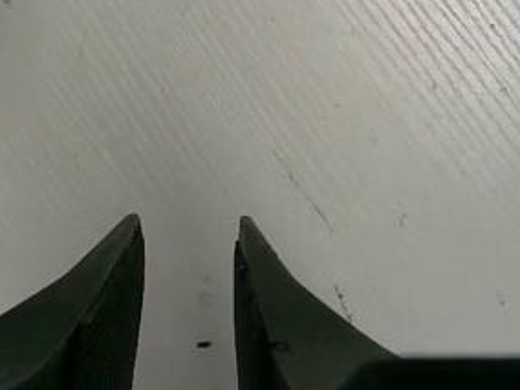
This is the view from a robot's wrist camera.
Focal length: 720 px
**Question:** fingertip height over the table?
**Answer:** 12.9 centimetres

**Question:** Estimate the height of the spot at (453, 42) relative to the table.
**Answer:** 0.0 centimetres

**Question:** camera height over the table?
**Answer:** 27.4 centimetres

